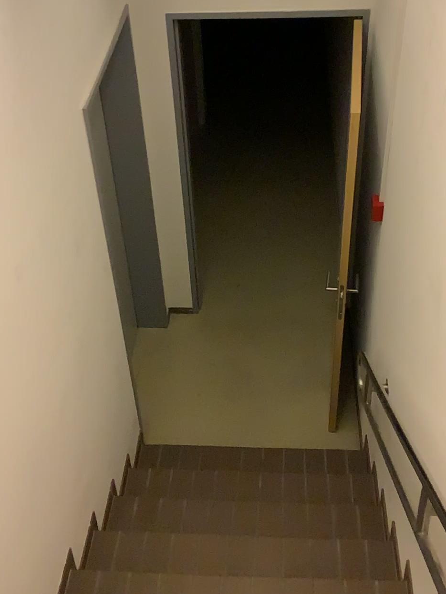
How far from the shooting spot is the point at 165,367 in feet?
15.4

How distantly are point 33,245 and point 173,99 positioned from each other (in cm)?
192

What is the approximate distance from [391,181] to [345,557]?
1.45 metres

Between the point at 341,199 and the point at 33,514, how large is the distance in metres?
2.00

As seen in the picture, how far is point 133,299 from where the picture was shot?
4723mm

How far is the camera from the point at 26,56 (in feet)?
7.34

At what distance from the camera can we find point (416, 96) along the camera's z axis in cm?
241

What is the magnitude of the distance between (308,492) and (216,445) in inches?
29.9

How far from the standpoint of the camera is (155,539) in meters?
3.10

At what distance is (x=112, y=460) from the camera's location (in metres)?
3.57

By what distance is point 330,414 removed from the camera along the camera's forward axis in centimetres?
437

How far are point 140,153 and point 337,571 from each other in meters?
2.42

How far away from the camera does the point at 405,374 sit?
108 inches

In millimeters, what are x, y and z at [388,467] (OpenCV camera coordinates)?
(639, 659, 2992)

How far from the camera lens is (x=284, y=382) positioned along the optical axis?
15.0ft

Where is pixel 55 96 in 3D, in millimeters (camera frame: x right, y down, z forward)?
(-570, -682, 2549)

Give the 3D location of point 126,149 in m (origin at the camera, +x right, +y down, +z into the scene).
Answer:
(-0.53, -0.82, 4.18)
